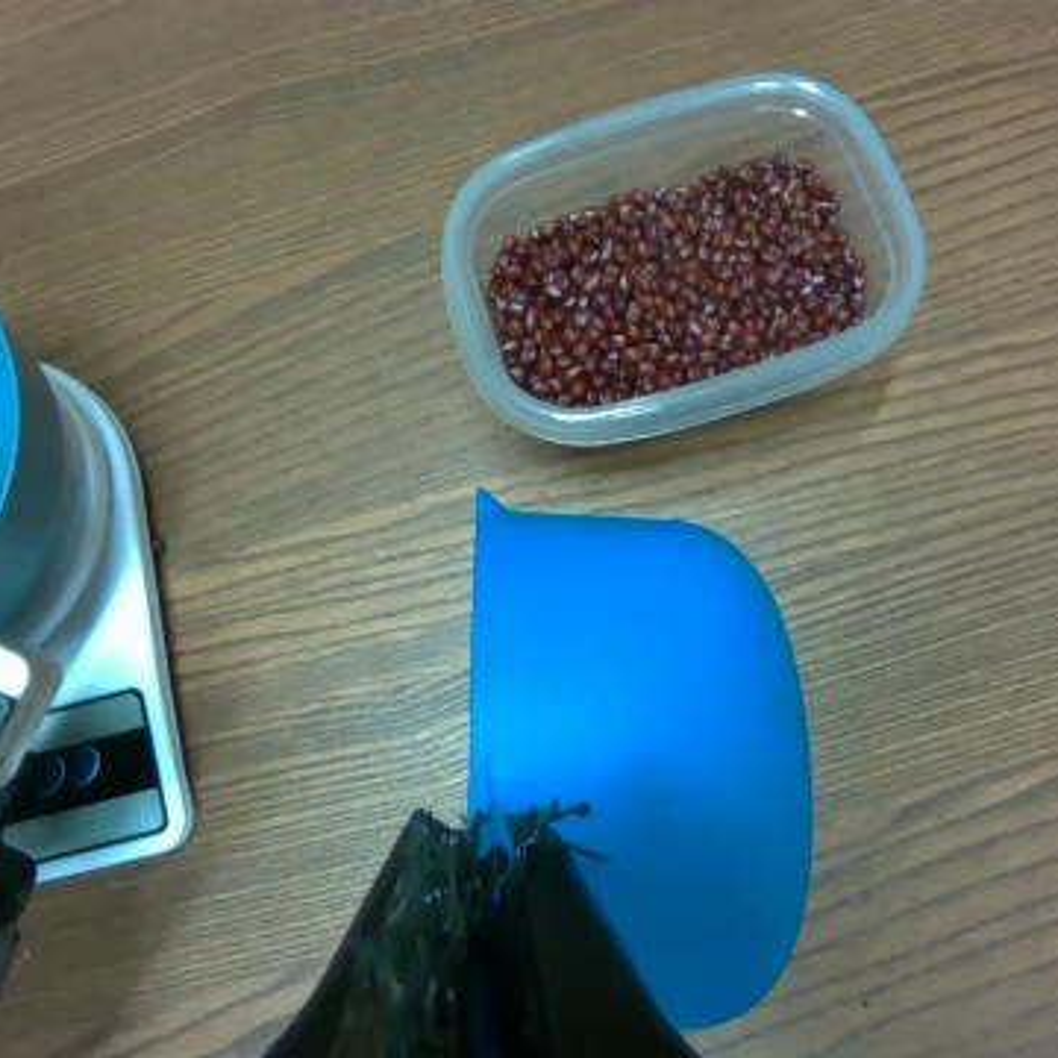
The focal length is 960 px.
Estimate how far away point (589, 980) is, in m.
0.062
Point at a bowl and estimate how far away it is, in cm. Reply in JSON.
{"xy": [695, 130], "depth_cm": 35.2}
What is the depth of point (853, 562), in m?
0.367
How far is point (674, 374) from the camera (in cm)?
33.9
